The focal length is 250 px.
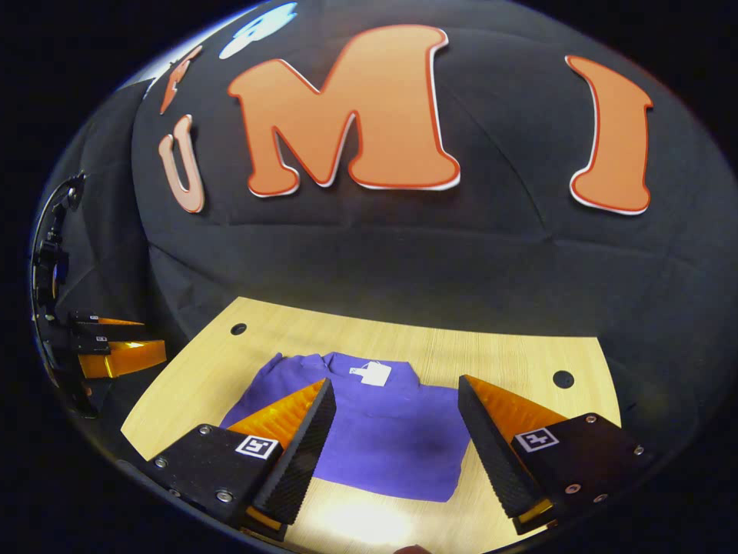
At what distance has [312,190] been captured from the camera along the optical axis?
269 mm

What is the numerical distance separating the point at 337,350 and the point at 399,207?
31.2 cm

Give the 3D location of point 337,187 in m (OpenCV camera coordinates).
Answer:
(-0.036, -0.112, 0.257)

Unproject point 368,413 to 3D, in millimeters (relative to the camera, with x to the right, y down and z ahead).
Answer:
(-4, 215, 298)

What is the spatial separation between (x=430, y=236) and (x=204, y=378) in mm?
499

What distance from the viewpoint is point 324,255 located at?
0.35 m

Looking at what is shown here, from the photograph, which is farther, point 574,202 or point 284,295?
point 284,295

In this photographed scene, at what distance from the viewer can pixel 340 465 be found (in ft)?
0.74

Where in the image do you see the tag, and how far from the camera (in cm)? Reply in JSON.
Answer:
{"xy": [372, 374], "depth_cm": 37.5}

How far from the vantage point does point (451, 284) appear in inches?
12.51

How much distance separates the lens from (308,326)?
0.51 m

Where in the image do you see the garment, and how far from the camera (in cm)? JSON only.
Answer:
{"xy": [386, 438], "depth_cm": 25.9}

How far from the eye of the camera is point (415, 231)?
0.27 metres

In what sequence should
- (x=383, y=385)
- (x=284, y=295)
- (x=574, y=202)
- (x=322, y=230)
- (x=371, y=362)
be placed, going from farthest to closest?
(x=284, y=295), (x=371, y=362), (x=383, y=385), (x=322, y=230), (x=574, y=202)

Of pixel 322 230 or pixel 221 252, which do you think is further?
pixel 221 252

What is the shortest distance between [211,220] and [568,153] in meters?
0.51

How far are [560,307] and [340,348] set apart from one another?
38.5cm

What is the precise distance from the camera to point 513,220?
21.7 centimetres

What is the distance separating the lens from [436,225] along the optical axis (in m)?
0.26
